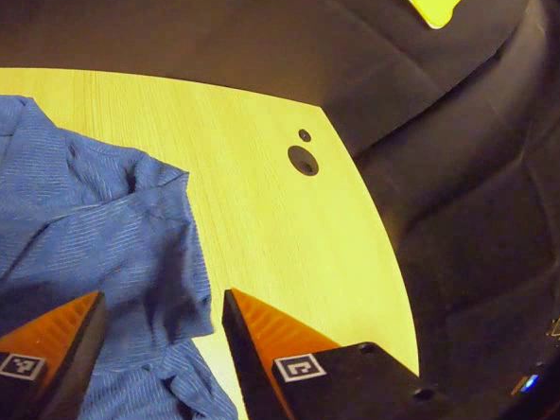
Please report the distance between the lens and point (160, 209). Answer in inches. About 8.6 inches.
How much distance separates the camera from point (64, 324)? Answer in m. About 0.088 metres.
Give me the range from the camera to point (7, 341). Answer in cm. About 6.4 centimetres.
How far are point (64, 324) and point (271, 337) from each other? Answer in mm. About 80 millimetres.
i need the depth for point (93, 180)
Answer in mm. About 188 millimetres.
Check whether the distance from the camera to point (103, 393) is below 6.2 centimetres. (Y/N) N.
